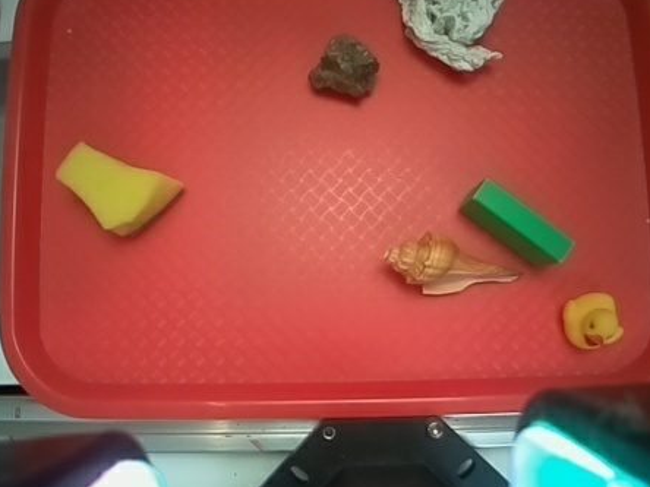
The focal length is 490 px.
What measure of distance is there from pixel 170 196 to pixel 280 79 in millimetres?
99

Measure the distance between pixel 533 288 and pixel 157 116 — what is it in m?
0.253

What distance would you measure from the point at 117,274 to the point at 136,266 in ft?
0.041

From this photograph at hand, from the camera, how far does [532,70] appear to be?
0.305 metres

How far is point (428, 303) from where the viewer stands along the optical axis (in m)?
0.286

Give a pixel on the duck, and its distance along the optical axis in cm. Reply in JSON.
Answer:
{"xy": [593, 321], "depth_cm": 26.0}

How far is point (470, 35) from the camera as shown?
28.3cm

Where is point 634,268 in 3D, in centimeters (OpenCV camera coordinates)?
(19.2, 1.4, 28.7)

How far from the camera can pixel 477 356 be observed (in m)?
0.282

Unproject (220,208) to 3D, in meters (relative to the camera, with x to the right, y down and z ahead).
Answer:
(-0.063, -0.021, 0.296)

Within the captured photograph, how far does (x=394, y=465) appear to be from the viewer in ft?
0.826

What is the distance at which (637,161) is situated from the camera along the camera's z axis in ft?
0.974

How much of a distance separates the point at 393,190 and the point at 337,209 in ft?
0.117

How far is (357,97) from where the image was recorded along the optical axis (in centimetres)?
30.3

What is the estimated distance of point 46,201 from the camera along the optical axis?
299 millimetres
